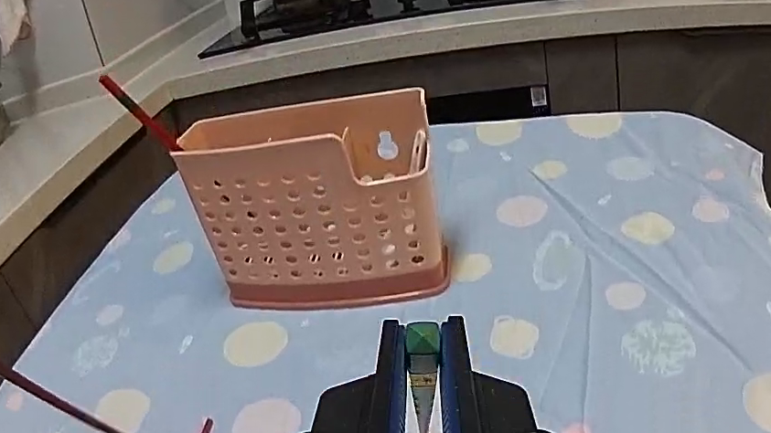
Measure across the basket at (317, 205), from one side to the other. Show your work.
True span ≈ 15.9 cm
Edge pixels: (295, 105), (324, 307)
Span in the image = sqrt((324 - 295)^2 + (307 - 105)^2) = 204 px
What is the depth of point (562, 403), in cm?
32.4
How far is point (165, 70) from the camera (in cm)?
103.3
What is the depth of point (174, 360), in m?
0.407
